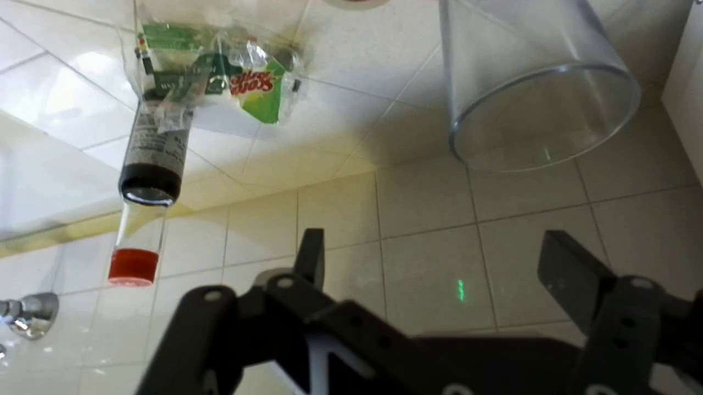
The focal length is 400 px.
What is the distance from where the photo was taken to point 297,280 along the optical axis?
0.117 meters

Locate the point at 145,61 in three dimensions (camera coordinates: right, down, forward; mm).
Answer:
(-159, -105, 308)

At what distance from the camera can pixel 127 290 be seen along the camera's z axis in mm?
572

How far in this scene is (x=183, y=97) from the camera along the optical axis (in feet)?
0.953

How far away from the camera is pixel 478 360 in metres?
0.087

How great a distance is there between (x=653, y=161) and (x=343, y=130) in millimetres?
306

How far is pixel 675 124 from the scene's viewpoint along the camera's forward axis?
14.36 inches

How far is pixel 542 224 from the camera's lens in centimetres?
40.6

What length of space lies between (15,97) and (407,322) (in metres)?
0.419

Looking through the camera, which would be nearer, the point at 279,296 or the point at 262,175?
the point at 279,296

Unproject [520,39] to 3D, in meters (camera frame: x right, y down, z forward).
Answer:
(0.075, -0.072, 0.182)

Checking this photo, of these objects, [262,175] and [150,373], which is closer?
[150,373]

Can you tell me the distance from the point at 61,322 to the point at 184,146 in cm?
43.9

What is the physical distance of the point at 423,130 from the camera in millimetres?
429

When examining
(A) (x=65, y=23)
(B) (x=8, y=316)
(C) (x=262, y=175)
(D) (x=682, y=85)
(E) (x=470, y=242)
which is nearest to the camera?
(A) (x=65, y=23)

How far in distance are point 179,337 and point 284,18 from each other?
25.9 cm

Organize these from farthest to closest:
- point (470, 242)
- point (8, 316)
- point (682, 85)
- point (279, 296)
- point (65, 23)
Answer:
point (8, 316) → point (470, 242) → point (682, 85) → point (65, 23) → point (279, 296)

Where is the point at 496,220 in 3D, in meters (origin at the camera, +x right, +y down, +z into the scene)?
(0.149, 0.022, 0.423)

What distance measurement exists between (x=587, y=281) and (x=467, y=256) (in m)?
0.296

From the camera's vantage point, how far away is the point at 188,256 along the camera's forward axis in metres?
0.557

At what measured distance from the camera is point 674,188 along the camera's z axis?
1.231 ft

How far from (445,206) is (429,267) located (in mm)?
73
